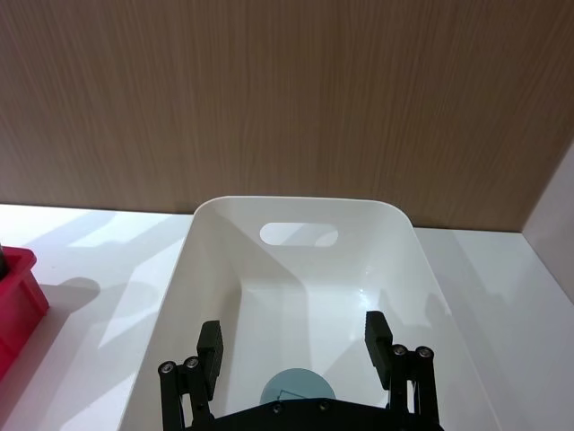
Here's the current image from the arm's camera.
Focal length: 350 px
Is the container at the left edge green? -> No, the container at the left edge is red.
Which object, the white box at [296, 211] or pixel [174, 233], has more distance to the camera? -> pixel [174, 233]
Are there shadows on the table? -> Yes, bright light casts visible shadows across the white table.
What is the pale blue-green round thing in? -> It is inside the white bin.
